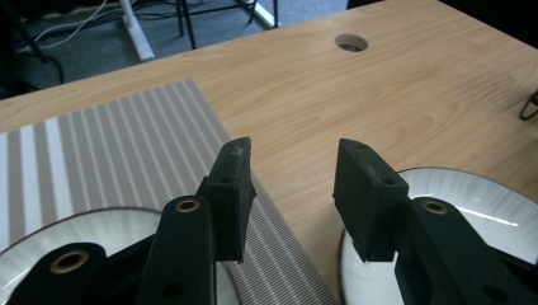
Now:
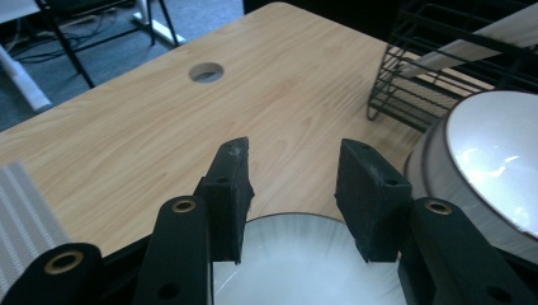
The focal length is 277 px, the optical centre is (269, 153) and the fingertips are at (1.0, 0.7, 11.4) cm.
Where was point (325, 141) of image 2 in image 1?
[473, 127]
